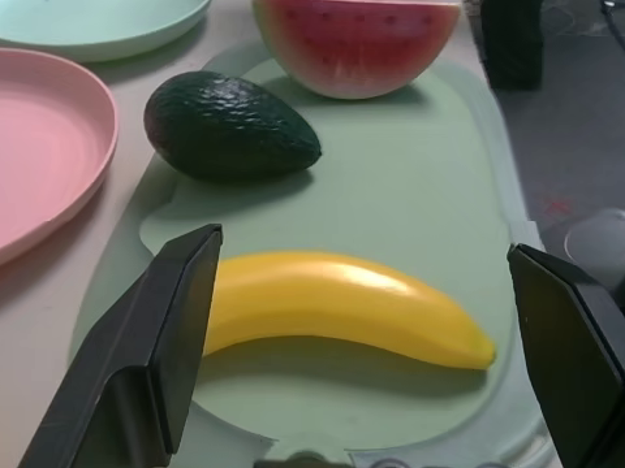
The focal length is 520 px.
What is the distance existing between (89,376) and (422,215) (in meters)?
0.216

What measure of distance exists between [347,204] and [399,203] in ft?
0.092

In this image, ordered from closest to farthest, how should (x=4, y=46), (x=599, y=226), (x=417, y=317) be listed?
(x=417, y=317), (x=4, y=46), (x=599, y=226)

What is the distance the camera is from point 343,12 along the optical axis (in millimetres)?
291

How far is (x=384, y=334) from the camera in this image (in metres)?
0.194

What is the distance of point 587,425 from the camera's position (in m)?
0.087

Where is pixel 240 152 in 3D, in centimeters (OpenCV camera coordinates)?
(-3.6, -4.0, 25.6)

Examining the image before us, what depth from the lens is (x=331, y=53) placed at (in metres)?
0.306

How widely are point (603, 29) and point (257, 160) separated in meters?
2.108

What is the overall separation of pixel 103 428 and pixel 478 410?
164mm

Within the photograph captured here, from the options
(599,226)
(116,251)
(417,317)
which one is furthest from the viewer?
(599,226)

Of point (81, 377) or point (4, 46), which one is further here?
point (4, 46)

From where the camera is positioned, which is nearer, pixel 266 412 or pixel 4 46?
pixel 266 412

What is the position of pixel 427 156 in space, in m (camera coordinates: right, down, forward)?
(0.068, -0.046, 0.302)

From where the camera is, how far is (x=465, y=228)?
0.263m

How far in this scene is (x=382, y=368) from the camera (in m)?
0.210

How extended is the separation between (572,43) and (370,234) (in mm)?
1943

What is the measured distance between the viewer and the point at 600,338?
8.6cm

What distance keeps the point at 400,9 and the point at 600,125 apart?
57.71 inches

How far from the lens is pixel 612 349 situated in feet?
0.273

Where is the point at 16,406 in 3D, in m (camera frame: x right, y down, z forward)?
(-0.116, 0.067, 0.203)

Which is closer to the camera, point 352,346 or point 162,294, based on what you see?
point 162,294

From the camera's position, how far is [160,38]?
358 mm
